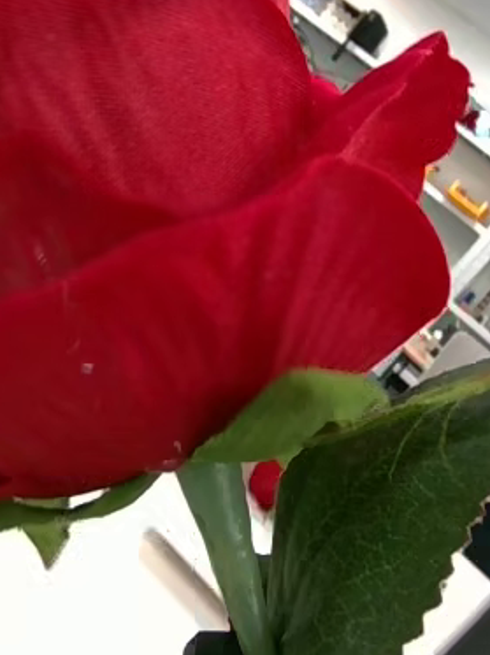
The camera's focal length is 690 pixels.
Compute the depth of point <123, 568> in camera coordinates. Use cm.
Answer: The depth is 58.4 cm.
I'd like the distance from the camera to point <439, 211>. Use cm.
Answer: The depth is 528.6 cm.
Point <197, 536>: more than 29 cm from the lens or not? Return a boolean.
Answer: True
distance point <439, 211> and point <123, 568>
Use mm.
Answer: roughly 5095 mm
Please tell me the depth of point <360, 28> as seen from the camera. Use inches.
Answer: It's roughly 214.5 in from the lens.
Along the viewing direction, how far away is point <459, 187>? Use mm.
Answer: About 5244 mm.
